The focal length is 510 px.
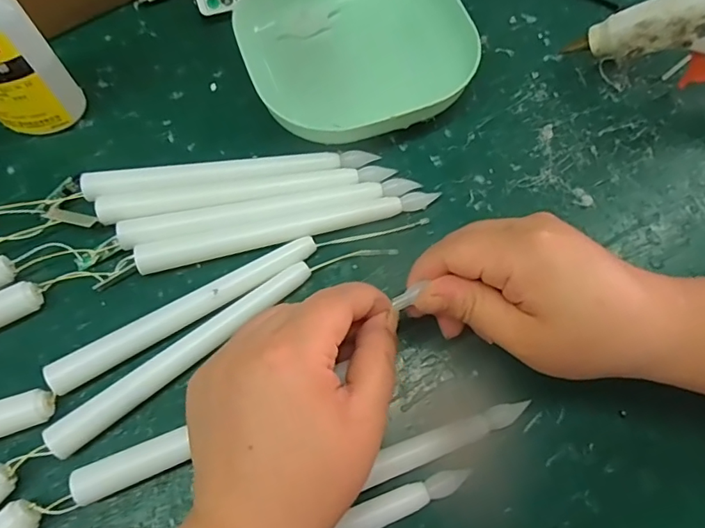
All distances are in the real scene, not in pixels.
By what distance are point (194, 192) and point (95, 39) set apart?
6.53 inches

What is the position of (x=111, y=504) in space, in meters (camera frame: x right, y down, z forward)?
(-0.116, 0.116, 0.245)

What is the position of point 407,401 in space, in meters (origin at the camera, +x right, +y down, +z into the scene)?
(0.028, 0.071, 0.264)

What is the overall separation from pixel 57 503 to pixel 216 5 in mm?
326

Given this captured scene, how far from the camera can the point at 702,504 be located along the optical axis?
24.6 cm

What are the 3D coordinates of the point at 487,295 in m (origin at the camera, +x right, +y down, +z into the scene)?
(0.062, 0.014, 0.232)

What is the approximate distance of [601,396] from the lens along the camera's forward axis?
0.869 feet

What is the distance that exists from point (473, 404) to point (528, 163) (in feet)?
0.50

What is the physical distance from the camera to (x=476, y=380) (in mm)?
268

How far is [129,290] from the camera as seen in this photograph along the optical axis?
28.9 cm

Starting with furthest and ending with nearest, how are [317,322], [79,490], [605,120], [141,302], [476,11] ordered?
[476,11] > [605,120] > [141,302] > [79,490] > [317,322]

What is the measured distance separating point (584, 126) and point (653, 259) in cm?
9.7

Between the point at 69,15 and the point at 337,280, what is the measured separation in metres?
0.28

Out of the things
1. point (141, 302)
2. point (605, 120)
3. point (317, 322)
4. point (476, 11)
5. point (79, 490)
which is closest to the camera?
point (317, 322)

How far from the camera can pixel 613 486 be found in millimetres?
250

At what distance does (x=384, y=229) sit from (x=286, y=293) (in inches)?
2.70

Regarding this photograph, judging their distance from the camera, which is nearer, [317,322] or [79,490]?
[317,322]

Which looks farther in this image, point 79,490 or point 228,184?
point 228,184

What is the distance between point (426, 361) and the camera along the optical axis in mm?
272

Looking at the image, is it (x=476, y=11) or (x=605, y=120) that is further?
(x=476, y=11)

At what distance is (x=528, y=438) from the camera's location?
25.6 cm

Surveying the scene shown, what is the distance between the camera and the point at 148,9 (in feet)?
1.23

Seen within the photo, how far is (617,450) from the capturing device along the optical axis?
0.26 metres
